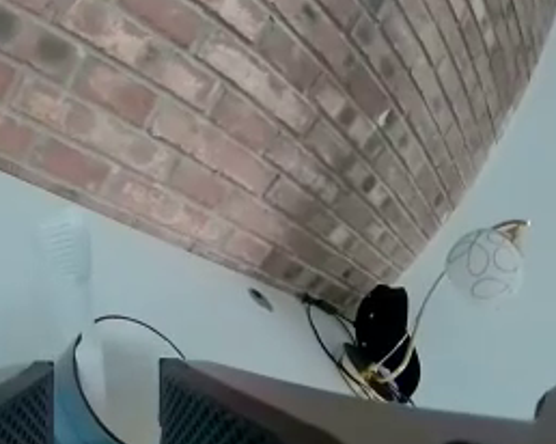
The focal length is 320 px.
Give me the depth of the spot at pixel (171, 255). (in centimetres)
49.6 cm.
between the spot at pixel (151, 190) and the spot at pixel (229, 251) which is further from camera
The spot at pixel (229, 251).
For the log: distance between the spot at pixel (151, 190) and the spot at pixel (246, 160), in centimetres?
15.7 cm.
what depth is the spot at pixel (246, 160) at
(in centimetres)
52.0 cm.
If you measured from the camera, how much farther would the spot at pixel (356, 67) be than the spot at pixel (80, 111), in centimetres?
21.7 cm.
